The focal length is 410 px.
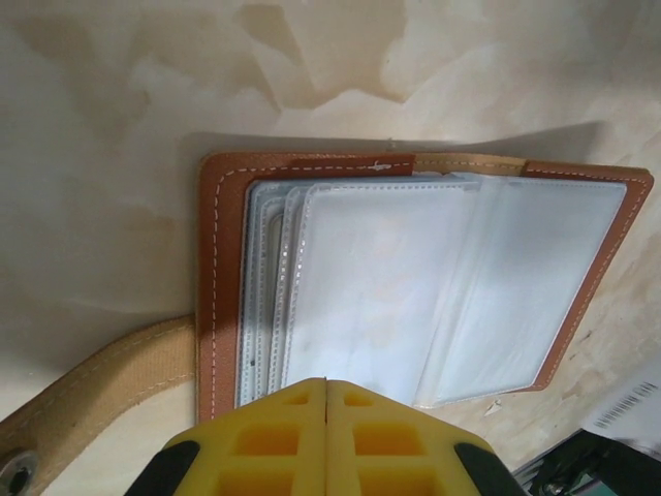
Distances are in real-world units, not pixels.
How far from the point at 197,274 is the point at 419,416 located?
56mm

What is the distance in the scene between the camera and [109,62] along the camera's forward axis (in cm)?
7.0

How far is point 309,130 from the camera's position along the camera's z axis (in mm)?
95

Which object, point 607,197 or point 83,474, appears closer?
point 83,474

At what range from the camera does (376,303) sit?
11.8 cm

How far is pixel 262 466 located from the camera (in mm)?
59

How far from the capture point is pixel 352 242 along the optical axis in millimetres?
104

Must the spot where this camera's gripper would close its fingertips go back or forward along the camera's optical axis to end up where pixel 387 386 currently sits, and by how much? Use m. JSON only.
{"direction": "forward", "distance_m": 0.045}

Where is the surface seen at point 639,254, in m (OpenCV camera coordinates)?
(0.183, 0.002, 0.233)

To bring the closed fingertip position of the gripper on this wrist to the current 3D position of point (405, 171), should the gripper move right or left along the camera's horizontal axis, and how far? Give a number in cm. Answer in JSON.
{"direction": "right", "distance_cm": 2.1}

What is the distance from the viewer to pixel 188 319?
0.331 feet

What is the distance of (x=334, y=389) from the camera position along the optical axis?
0.09 meters

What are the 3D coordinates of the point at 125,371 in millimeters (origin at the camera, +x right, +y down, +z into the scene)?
(-46, 28, 93)

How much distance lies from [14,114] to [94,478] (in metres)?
0.10

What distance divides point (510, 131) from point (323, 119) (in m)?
0.07

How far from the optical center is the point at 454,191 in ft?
0.37

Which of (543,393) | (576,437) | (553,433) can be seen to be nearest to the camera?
(543,393)

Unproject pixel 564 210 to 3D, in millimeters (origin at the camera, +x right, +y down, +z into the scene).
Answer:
(81, -14, 135)

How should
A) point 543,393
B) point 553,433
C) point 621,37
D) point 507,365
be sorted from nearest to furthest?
1. point 621,37
2. point 507,365
3. point 543,393
4. point 553,433

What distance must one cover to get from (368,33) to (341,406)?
8.0 cm

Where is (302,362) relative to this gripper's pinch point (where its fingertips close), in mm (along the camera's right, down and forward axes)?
(-7, -3, 21)

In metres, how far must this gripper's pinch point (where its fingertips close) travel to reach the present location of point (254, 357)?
0.03

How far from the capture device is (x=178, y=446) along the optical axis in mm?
63

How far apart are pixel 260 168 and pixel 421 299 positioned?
0.221 feet

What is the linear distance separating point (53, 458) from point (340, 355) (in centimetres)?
7.2

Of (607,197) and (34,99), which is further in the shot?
(607,197)

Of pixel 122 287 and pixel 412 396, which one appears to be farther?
pixel 412 396
